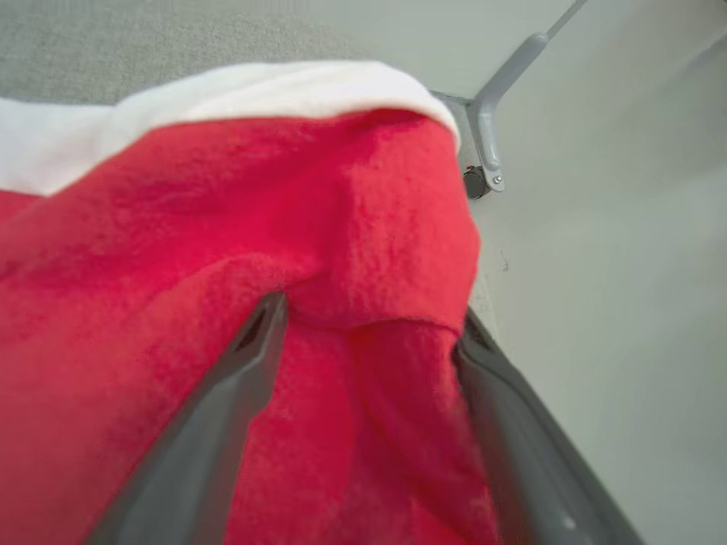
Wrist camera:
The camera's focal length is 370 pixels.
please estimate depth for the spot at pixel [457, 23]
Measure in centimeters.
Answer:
60.9
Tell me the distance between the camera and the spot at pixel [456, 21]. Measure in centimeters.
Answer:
60.4
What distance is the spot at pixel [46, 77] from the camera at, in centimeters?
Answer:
14.6
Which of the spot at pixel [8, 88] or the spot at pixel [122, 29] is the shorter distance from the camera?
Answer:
spot at pixel [8, 88]
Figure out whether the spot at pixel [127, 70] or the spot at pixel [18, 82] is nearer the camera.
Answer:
spot at pixel [18, 82]
